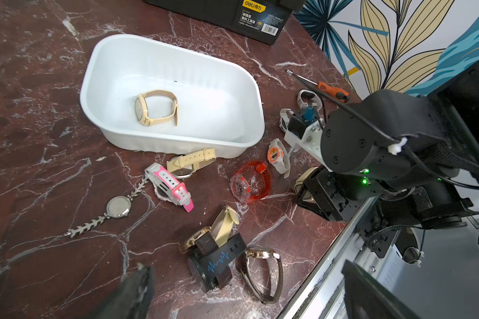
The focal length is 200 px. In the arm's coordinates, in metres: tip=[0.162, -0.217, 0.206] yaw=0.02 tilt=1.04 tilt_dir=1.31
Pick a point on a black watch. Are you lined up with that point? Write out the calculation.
Black watch: at (216, 259)
Spot straight below the gripper: (184, 275)
Gap right in the picture ~ 0.024 m
Gap up in the picture ~ 0.015 m
Picture right, in the arm's axes = (cos(yaw), sin(yaw)) = (cos(0.02), sin(0.02)) = (1.000, 0.020)
Picture up, in the arm's axes = (-sin(yaw), cos(yaw)) = (-0.020, 1.000)
Move = gap right * picture right + gap up * picture up = 0.024 * (1.000, 0.020) + 0.015 * (-0.020, 1.000) = (0.024, 0.015) m
New position = tip + move = (0.162, -0.217) + (0.024, 0.015) = (0.186, -0.202) m
Distance to move = sqrt(0.024**2 + 0.015**2) = 0.028 m
Lined up (within 0.02 m)? 0.028 >= 0.02, so no
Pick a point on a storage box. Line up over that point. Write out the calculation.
Storage box: at (211, 107)
Spot straight below the gripper: (184, 275)
Gap right in the picture ~ 0.009 m
Gap up in the picture ~ 0.265 m
Picture right, in the arm's axes = (cos(yaw), sin(yaw)) = (cos(0.02), sin(0.02)) = (1.000, 0.020)
Picture up, in the arm's axes = (-sin(yaw), cos(yaw)) = (-0.020, 1.000)
Move = gap right * picture right + gap up * picture up = 0.009 * (1.000, 0.020) + 0.265 * (-0.020, 1.000) = (0.004, 0.265) m
New position = tip + move = (0.162, -0.217) + (0.004, 0.265) = (0.166, 0.048) m
Distance to move = sqrt(0.004**2 + 0.265**2) = 0.265 m
Already lined up (within 0.02 m)? 0.265 >= 0.02, so no
